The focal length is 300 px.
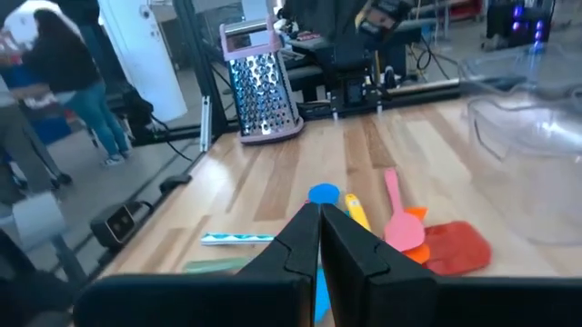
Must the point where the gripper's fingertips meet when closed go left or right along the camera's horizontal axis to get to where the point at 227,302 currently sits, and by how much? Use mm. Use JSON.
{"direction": "left", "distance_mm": 18}

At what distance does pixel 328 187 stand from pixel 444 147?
0.225 meters

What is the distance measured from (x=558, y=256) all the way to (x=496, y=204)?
8.5cm

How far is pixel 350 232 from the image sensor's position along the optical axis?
0.256ft

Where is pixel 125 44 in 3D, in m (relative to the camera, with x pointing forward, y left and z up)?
(3.315, 1.890, 1.380)

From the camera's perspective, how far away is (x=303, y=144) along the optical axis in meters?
0.628

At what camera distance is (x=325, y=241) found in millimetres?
87

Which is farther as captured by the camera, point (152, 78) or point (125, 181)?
point (152, 78)

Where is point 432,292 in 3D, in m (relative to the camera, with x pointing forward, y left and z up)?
(0.036, -0.017, -0.016)

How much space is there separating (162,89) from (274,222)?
370.1cm

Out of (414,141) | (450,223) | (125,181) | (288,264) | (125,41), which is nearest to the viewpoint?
(288,264)

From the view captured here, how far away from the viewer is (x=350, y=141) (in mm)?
599

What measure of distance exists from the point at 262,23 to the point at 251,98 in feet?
0.526

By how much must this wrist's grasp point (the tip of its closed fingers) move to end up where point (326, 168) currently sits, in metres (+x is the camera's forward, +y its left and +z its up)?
(0.406, -0.047, 0.015)

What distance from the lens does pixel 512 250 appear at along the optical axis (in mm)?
287

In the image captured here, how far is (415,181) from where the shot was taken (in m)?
0.428

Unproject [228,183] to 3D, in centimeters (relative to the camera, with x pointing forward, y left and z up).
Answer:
(53.8, 11.7, -3.0)

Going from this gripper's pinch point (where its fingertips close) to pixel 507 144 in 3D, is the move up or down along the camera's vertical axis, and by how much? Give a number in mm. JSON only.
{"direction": "up", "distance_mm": 40}

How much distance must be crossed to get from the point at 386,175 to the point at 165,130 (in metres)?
0.695

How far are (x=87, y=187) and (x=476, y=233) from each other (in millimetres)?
3080

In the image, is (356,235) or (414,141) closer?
(356,235)

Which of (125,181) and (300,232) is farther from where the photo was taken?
(125,181)

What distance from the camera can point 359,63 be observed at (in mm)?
666

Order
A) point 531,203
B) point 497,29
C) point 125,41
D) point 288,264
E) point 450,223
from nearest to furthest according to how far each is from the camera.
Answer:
point 288,264
point 531,203
point 450,223
point 125,41
point 497,29

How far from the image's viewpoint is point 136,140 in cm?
85.1

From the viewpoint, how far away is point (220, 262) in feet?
1.152

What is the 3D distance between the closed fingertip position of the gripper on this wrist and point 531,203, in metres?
0.283
